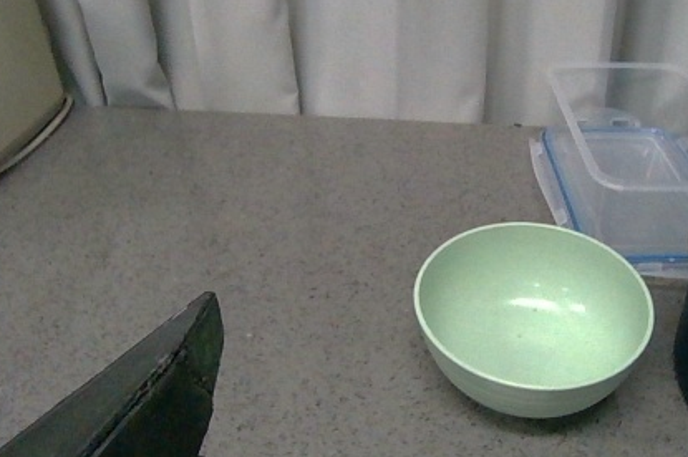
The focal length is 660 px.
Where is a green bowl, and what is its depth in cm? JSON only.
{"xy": [534, 313], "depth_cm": 43.1}
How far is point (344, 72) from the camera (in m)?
0.672
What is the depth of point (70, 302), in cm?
46.0
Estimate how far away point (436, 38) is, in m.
0.642
